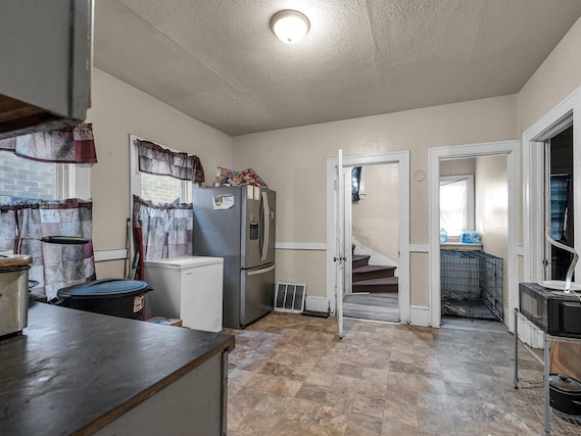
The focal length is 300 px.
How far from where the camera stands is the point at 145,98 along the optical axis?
10.4ft

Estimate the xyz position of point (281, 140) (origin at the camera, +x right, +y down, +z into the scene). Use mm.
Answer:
(-130, -1118, 4351)

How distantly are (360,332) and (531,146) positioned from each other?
255cm

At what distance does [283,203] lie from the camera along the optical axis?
434cm

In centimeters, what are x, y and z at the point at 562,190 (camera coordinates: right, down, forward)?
(276, -28, 301)

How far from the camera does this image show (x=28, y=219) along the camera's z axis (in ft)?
7.41

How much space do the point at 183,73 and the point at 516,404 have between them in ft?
12.1

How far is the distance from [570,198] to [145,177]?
4.38m

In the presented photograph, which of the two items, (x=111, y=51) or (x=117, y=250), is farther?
(x=117, y=250)

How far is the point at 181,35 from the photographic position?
2229mm

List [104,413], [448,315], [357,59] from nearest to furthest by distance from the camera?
[104,413]
[357,59]
[448,315]

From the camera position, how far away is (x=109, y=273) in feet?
9.22

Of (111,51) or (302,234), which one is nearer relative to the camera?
(111,51)

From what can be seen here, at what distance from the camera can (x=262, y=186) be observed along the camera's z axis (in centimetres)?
407

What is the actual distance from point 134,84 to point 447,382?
382cm

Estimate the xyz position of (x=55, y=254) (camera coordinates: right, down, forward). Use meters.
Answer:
(-1.82, 0.29, 2.38)

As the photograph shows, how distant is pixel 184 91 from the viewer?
124 inches

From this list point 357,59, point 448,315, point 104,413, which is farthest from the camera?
point 448,315

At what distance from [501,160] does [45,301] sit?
17.4 feet

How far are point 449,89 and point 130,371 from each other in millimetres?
3545

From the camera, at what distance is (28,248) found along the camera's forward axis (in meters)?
2.25

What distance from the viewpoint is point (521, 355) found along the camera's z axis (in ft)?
8.99

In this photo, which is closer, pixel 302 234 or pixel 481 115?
pixel 481 115
